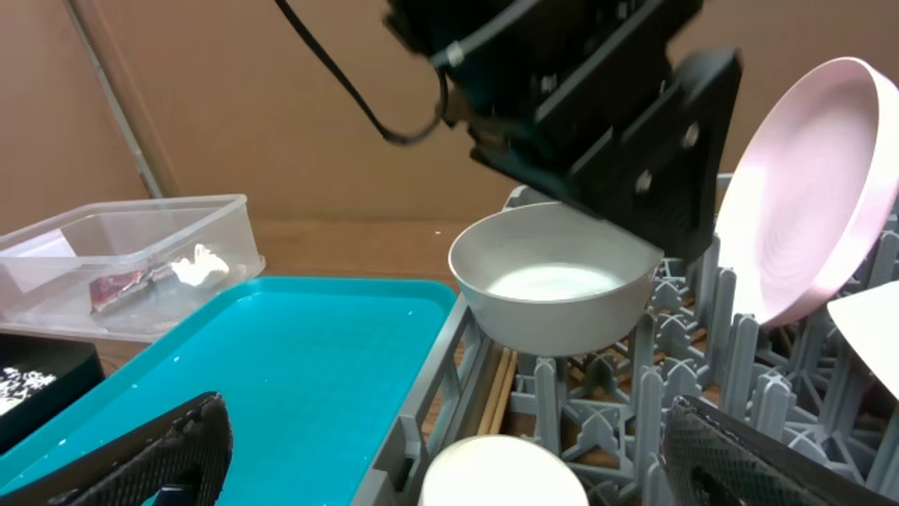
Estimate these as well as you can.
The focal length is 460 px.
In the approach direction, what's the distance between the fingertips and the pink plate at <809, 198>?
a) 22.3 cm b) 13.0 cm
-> a) 22.3 cm
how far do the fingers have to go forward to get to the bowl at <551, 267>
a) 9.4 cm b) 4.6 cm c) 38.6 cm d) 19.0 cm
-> d) 19.0 cm
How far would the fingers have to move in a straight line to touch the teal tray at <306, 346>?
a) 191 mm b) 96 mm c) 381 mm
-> c) 381 mm
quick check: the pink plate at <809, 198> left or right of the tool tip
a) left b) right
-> b) right
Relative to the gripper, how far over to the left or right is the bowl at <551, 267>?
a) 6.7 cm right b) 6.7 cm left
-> a) 6.7 cm right
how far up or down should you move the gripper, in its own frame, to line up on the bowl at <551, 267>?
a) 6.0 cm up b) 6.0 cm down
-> b) 6.0 cm down
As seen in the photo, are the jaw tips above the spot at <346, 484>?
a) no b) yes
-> b) yes
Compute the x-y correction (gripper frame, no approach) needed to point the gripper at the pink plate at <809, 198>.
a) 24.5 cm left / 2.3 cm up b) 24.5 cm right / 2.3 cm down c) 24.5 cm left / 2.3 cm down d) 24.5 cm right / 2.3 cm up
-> b) 24.5 cm right / 2.3 cm down
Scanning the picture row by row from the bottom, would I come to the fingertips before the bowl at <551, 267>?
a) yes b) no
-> a) yes
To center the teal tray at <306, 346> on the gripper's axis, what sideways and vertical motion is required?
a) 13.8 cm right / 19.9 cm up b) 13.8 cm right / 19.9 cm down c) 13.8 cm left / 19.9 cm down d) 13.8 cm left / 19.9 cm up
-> c) 13.8 cm left / 19.9 cm down
